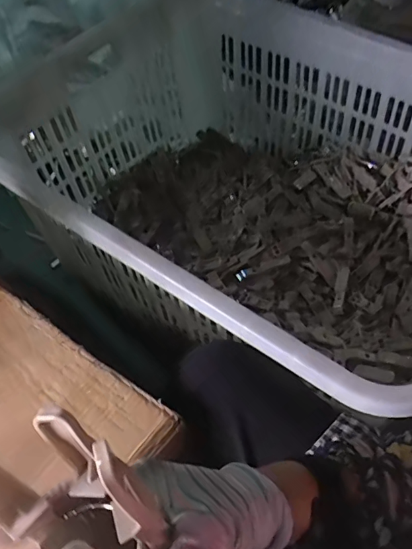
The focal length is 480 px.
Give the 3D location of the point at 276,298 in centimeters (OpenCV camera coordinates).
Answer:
(12.0, 4.4, 81.4)

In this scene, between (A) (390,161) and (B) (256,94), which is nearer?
(A) (390,161)

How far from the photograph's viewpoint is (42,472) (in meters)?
0.458

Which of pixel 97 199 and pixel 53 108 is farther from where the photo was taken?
pixel 97 199

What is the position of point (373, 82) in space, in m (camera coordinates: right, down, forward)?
(0.287, -0.317, 0.861)

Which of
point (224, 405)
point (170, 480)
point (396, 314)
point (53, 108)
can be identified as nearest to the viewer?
point (170, 480)

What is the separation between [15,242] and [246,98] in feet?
1.861

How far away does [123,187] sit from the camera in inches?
42.19

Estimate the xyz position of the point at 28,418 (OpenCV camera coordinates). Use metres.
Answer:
(-0.188, 0.154, 0.499)

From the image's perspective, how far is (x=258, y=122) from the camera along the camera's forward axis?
110.8 centimetres

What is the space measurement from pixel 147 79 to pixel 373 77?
0.443 metres

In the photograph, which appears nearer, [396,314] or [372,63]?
[396,314]

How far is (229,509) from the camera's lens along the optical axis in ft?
0.760

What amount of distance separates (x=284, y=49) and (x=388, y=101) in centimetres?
21.5

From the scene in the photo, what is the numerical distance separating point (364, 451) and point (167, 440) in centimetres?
22.2

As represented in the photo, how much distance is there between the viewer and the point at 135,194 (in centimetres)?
103.5

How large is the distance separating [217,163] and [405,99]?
1.348 ft

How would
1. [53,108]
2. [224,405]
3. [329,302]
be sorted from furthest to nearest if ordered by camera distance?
1. [53,108]
2. [329,302]
3. [224,405]

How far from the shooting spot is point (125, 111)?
3.400 ft

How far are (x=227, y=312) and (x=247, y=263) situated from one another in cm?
31.1

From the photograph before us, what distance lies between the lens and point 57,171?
0.964m

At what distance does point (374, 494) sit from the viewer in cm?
28.0

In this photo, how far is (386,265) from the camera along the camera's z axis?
810 mm
